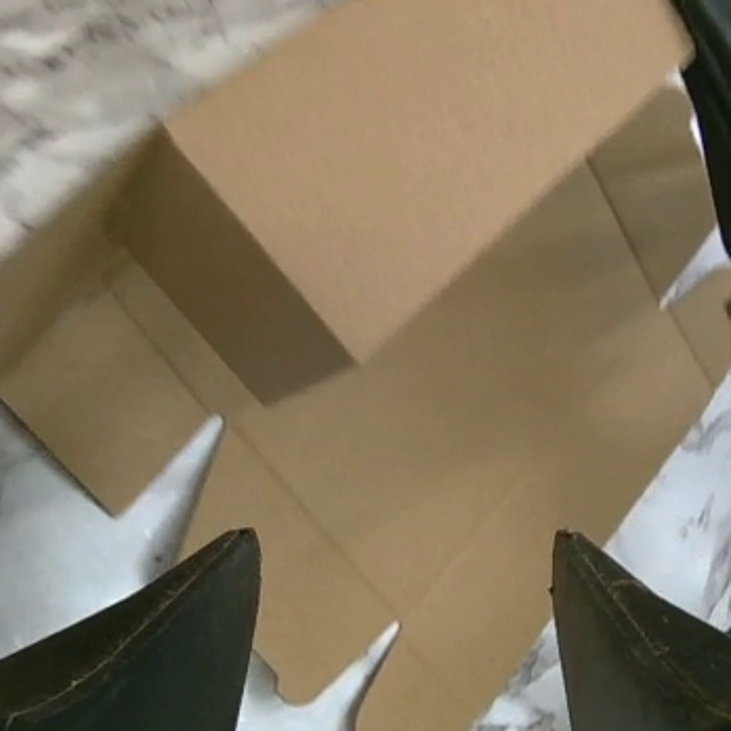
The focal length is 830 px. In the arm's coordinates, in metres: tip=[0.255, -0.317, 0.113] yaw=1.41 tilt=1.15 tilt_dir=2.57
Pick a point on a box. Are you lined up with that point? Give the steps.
Box: pixel (314, 209)
Going straight down, the gripper lands at: (172, 551)
Error right in the image ≈ -0.023 m (measured parallel to the ground, though from here the point appears right of the landing spot)
Error up in the image ≈ 0.056 m
Image right, in the arm's axes = (cos(yaw), sin(yaw)) = (cos(1.41), sin(1.41)) = (0.160, 0.987)
Image up, in the arm's axes = (-sin(yaw), cos(yaw)) = (-0.987, 0.160)
Move = error right * image right + error up * image up = -0.023 * (0.160, 0.987) + 0.056 * (-0.987, 0.160) = (-0.059, -0.014) m
Target = tip + move = (0.255, -0.317) + (-0.059, -0.014) = (0.196, -0.331) m
Distance to move = sqrt((-0.059)^2 + (-0.014)^2) = 0.061 m
Lined up (within 0.02 m)? 0.061 >= 0.02, so no
